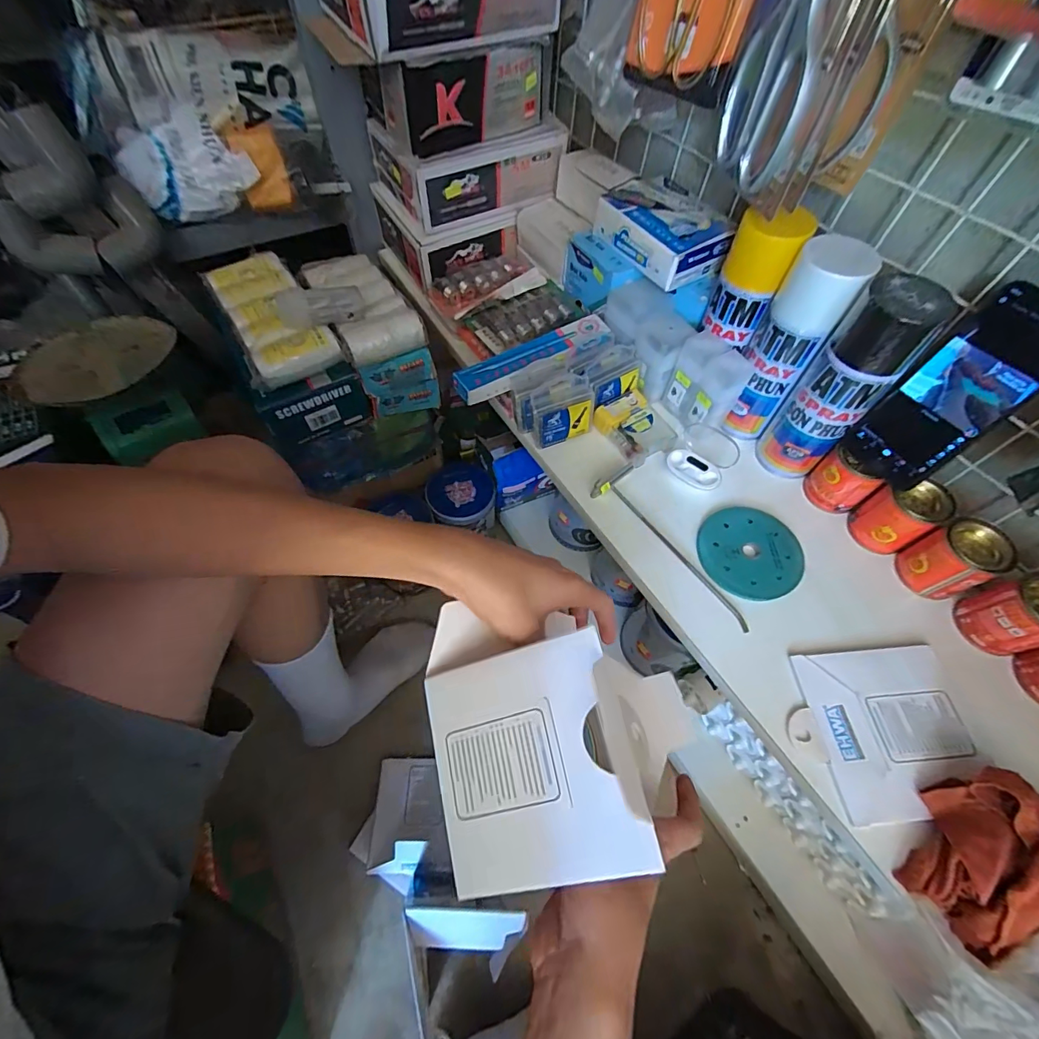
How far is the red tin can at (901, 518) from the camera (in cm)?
44.5
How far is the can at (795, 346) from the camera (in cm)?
45.7
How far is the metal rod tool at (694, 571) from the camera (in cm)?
46.0
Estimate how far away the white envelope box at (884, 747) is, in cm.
37.9
